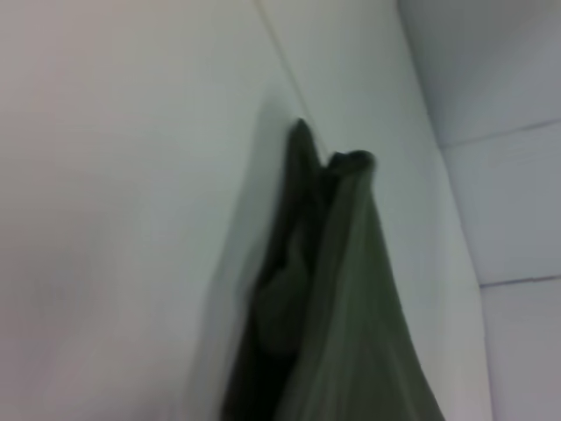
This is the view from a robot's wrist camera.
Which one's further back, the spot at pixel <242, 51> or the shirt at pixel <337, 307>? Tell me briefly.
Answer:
The spot at pixel <242, 51> is deeper.
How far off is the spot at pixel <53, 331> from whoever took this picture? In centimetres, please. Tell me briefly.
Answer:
It's 14.3 cm away.
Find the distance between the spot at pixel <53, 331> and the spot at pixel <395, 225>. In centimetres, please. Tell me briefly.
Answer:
They're about 44.3 cm apart.
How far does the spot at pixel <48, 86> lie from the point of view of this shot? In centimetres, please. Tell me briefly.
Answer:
Approximately 15.9 cm.
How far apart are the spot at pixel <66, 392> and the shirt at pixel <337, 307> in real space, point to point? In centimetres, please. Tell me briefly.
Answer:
It comes to 12.8 cm.
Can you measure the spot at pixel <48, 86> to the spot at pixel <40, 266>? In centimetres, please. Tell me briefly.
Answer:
Looks like 5.4 cm.
